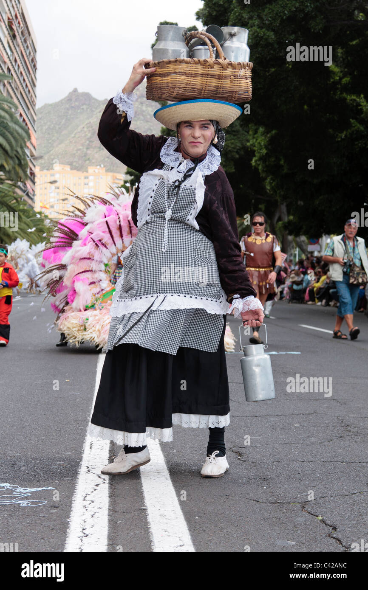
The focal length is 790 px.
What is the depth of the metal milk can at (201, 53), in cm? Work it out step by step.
Opposite edges: (190, 52), (209, 52)
Real size: about 10.5 cm
Apparent size = 209 - 190 = 19 px
Depth = focal length * real size / apparent size = 790 * 10.5 / 19 = 436.6 cm
